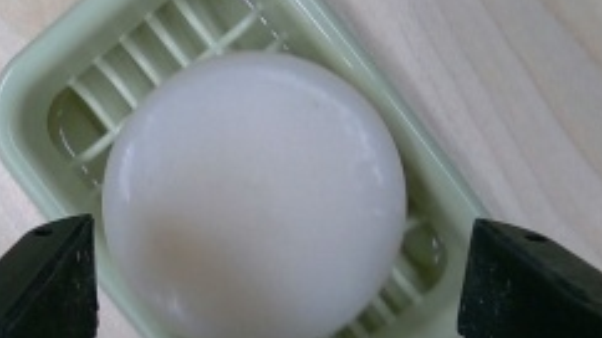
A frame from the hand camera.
The span of the white ball from edge to edge is 0.063 m.
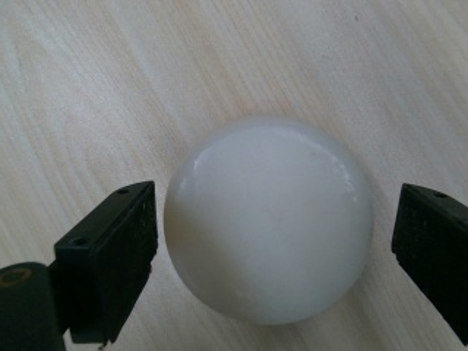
The span of the white soap from edge to edge is 0.063 m.
